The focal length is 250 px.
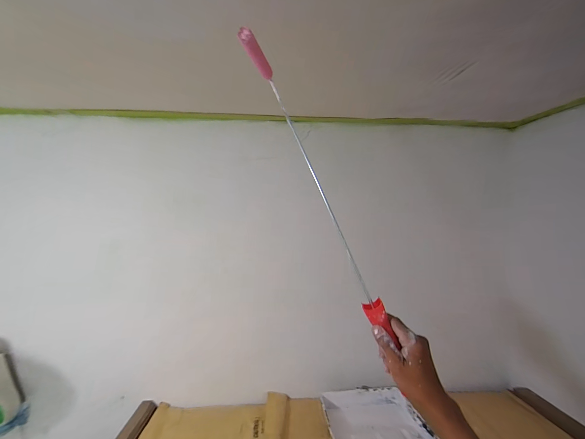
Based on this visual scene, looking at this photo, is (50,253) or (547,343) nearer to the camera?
(547,343)

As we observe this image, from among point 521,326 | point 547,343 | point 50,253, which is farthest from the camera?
point 50,253

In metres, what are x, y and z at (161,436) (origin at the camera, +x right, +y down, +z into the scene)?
(-0.430, 0.710, 0.805)

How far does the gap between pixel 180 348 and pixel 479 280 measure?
51.20 inches

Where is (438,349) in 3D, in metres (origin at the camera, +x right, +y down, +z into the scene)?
(0.750, 0.669, 1.263)

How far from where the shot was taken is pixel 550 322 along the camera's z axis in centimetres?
78.4

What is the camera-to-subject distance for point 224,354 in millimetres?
1034

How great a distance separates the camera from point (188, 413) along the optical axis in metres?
0.909

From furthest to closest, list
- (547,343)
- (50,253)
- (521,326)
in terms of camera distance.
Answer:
(50,253) → (521,326) → (547,343)

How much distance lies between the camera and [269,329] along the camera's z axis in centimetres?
105.9

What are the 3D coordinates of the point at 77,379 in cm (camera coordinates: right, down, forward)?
(-84.6, 62.8, 96.7)

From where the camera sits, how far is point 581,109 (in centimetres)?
74.5

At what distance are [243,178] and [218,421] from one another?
926mm

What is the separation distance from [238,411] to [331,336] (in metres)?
0.448

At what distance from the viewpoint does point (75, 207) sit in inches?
40.56

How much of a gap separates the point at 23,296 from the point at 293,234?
1107 millimetres

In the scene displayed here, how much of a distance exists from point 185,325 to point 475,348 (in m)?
1.300

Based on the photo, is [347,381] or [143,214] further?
[143,214]

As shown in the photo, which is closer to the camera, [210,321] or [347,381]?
[347,381]

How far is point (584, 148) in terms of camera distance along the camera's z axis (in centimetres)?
68.6

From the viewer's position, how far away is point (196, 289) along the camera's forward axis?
3.613 feet

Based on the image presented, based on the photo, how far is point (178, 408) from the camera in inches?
36.63

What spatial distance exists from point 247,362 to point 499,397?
1.048 metres
